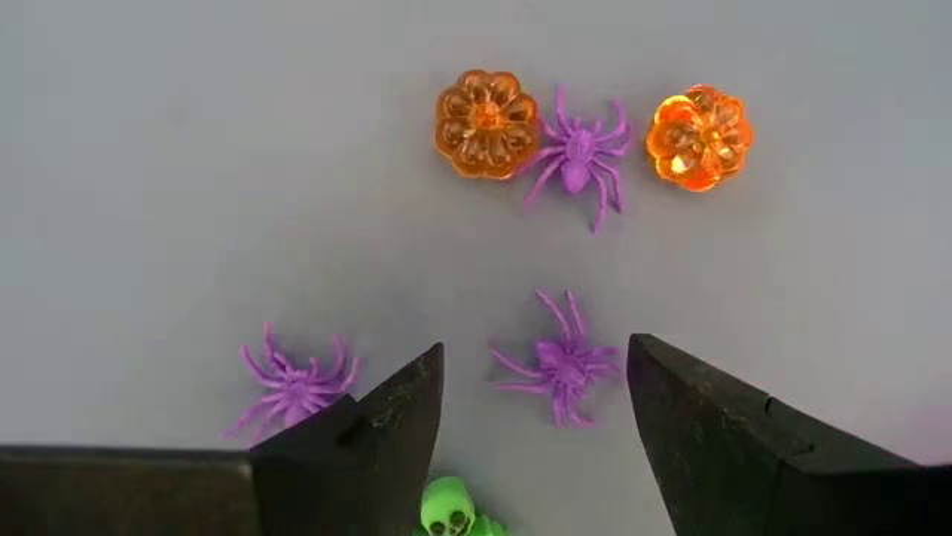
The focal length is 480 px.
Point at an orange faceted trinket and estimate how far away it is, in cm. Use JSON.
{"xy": [699, 142], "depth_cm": 10.9}
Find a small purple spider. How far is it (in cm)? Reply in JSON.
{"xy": [576, 364], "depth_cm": 11.5}
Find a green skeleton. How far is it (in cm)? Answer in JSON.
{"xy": [448, 511], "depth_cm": 10.3}
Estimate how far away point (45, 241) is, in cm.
10.0
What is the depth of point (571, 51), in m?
0.112
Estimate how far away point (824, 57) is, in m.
0.120
